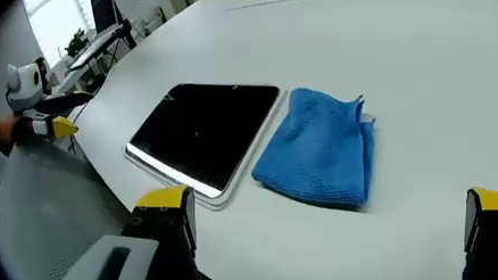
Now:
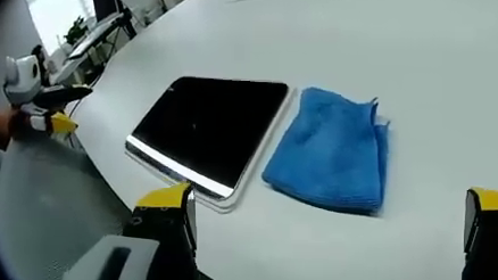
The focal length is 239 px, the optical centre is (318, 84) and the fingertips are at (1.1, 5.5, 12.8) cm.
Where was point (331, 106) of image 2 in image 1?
[318, 105]
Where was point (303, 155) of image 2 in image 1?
[290, 153]
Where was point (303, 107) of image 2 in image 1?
[292, 107]
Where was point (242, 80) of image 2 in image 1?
[237, 85]
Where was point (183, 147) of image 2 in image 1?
[179, 151]
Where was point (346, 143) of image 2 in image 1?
[331, 140]
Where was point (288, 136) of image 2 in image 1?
[277, 135]
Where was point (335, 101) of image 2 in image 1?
[323, 101]
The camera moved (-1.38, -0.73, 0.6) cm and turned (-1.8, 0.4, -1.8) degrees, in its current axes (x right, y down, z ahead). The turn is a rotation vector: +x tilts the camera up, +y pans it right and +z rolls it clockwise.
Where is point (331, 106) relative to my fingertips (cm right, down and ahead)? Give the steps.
Match in image 1: (318, 105)
Lens distortion: small
Without the rotation = (318, 105) rotated by (1.8, -0.4, 1.8) degrees = (316, 97)
Shift in x = 316 − 331 = -15 px
Pixels from centre = 316 − 318 = -2 px
Depth = (focal length × move right − pixels from centre × move ahead) ÷ shift = (239 × (-1.38) − (-2) × 0.6) ÷ (-15) = (-329.82 − (-1.2)) ÷ (-15) = -328.62 ÷ (-15) = 21.9 cm
Right of the camera = (x − centre x) × depth ÷ focal length = (331 − 318) × 21.9 ÷ 239 = 1.2 cm
Down from the camera = (y − centre y) × depth ÷ focal length = (106 − 84) × 21.9 ÷ 239 = 2.0 cm
Offset = (right, down, depth) − fingertips = (1.2, 2.0, 21.9) − (1.1, 5.5, 12.8) = (0.1, -3.5, 9.1) cm
Between the fingers? no
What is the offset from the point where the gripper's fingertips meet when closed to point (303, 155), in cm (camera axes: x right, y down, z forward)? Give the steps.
Match in image 1: (290, 153)
Lens distortion: small
Without the rotation = (290, 153) rotated by (1.8, -0.4, 1.8) degrees = (287, 144)
Shift in x = 287 − 303 = -16 px
Pixels from centre = 287 − 318 = -31 px
Depth = (focal length × move right − pixels from centre × move ahead) ÷ shift = (239 × (-1.38) − (-31) × 0.6) ÷ (-16) = (-329.82 − (-18.6)) ÷ (-16) = -311.22 ÷ (-16) = 19.5 cm
Right of the camera ≈ -1.3 cm
Down from the camera ≈ 6.0 cm
Offset = (right, down, depth) − fingertips = (-1.3, 6.0, 19.5) − (1.1, 5.5, 12.8) = (-2.4, 0.5, 6.7) cm
Between the fingers? no
